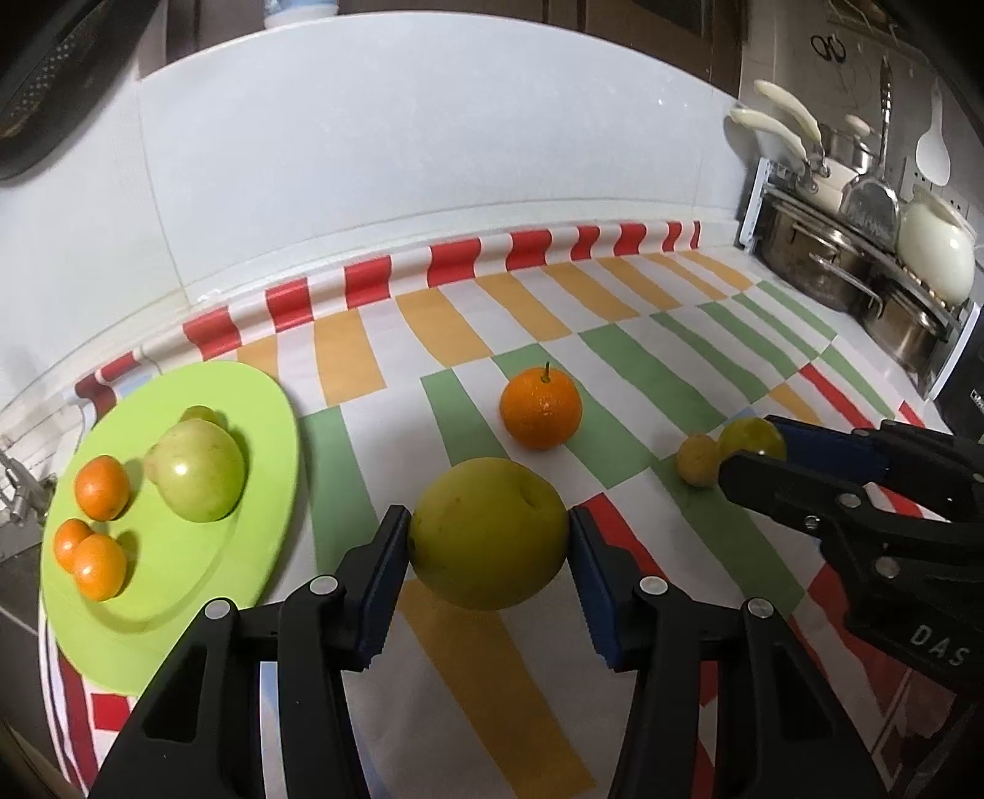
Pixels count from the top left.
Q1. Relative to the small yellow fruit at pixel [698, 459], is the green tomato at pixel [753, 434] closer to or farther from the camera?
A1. closer

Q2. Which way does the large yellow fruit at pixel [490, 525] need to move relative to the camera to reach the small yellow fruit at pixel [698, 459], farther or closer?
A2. farther

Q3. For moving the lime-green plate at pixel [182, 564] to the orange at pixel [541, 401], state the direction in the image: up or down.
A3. up

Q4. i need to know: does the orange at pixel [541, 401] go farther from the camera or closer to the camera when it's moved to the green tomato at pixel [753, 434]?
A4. closer

